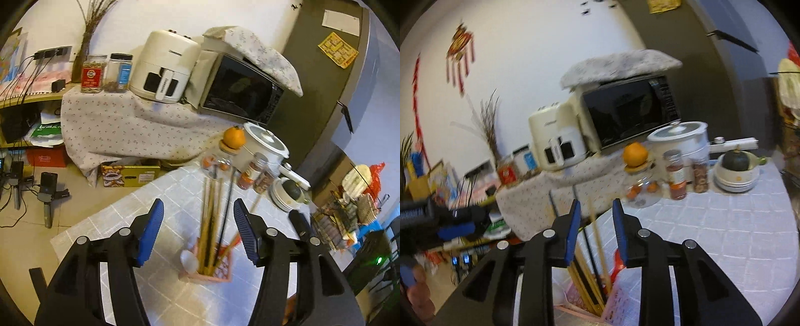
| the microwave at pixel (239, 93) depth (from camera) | 612 millimeters |
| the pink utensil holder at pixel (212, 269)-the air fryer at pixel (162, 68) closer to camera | The pink utensil holder |
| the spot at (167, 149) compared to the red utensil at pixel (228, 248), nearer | The red utensil at pixel (228, 248) |
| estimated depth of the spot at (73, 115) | 418 millimeters |
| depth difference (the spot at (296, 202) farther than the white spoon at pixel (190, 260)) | 320 millimeters |
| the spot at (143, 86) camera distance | 511 millimeters |
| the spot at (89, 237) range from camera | 248 millimeters |
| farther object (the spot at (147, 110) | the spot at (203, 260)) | The spot at (147, 110) |
